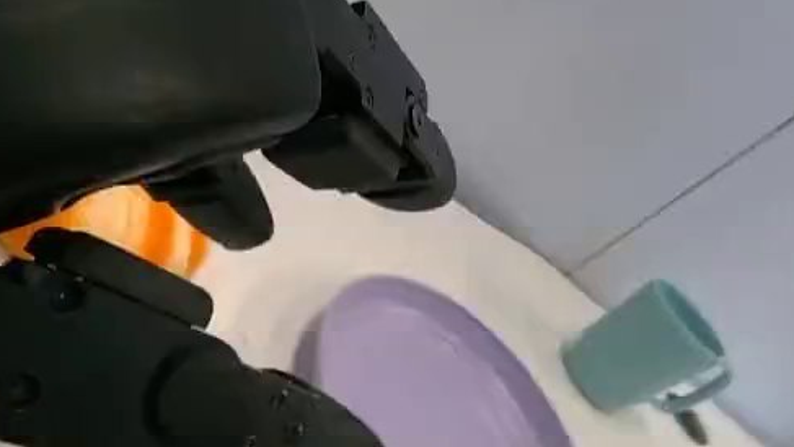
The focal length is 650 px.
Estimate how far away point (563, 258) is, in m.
0.661
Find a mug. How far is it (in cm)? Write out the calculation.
Position in the image: (652, 345)
Opposite edges: (592, 403), (704, 322)
Size in pixels = sqrt((704 - 592)^2 + (403 - 322)^2) = 138 px
True size ≈ 11.2 cm
Distance = focal length * true size / size in pixels = 650 * 11.2 / 138 = 52.8 cm
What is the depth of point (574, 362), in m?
0.538
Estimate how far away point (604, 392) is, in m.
0.521
